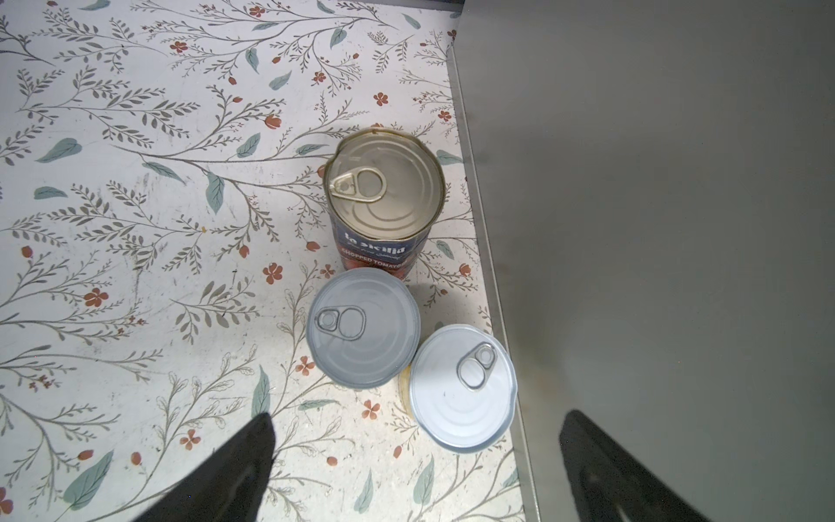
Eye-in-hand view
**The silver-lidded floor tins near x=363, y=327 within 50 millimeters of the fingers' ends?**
no

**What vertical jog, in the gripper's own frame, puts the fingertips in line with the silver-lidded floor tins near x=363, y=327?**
down by 36 millimeters

